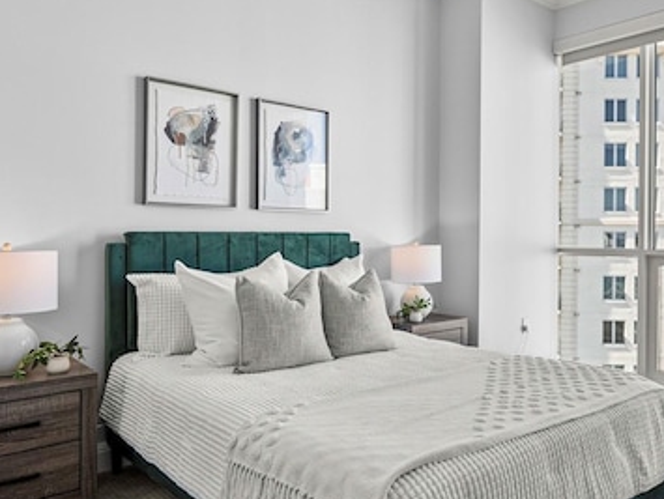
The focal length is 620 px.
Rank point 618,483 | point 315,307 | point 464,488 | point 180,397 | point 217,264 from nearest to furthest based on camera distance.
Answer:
point 464,488 < point 618,483 < point 180,397 < point 315,307 < point 217,264

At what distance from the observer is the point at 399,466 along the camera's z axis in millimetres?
1455

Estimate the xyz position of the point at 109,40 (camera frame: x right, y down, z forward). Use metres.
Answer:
(-1.05, -1.00, 3.10)

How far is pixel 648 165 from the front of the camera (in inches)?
167

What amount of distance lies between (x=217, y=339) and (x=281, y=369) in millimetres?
324

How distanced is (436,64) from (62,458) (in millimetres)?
3463

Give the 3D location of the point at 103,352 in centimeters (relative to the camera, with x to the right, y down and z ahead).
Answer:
(-108, 49, 310)

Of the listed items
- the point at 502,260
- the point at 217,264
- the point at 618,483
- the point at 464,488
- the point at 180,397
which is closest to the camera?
the point at 464,488

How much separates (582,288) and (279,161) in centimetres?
261

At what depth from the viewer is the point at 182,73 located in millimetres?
3317

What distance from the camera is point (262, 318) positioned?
2576 mm

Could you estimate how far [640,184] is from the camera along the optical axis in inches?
170

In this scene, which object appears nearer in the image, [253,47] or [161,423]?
[161,423]

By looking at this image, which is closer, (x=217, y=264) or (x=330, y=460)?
(x=330, y=460)

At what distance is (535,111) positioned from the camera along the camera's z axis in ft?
15.2

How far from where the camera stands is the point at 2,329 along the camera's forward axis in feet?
8.36

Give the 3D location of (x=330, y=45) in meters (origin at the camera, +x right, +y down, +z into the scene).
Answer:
(0.00, -1.28, 3.92)

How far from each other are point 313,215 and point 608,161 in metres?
2.36

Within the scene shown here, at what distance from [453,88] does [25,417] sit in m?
3.35

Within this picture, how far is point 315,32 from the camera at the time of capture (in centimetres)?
385

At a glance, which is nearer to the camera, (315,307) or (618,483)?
(618,483)

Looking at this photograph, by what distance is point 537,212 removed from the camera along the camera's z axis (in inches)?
183

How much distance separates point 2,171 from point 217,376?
1.32m
